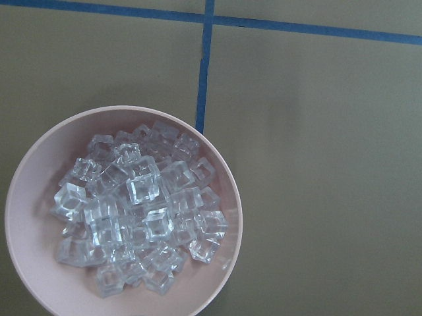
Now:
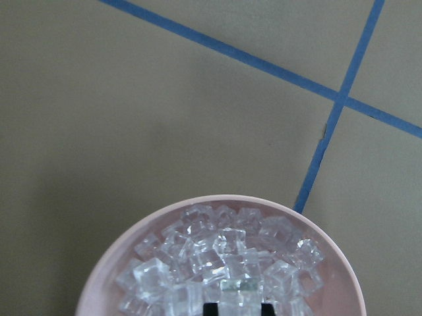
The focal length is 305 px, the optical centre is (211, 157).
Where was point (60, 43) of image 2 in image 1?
out of view
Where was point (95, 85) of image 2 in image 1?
[3, 70]
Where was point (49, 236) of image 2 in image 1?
[6, 200]
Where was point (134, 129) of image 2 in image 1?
[44, 96]
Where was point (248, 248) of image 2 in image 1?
[143, 156]
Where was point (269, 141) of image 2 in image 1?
[157, 74]
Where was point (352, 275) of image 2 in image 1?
[209, 144]
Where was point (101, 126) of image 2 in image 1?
[18, 102]
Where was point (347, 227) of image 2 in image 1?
[247, 127]
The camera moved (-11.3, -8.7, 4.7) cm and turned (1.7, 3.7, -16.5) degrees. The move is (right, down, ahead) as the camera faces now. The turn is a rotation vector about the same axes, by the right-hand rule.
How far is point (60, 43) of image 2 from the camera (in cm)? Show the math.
Same point in image 1: out of view, so can't triangulate
Estimated depth ≈ 28.2 cm
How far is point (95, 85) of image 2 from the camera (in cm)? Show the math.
Same point in image 1: (3, 70)
Lens distortion: small
Without the rotation = (3, 70) rotated by (-1.7, -3.7, 16.5) degrees = (9, 16)
Disparity in x = 9 - 95 = -86 px
Pixels from centre = 9 - 211 = -202 px
Depth = (focal length × move right - pixels from centre × move ahead) / disparity = (305 × (-11.3) - (-202) × 4.7) / (-86) = (-3446.5 - (-949.4)) / (-86) = -2497.1 / (-86) = 29.0 cm
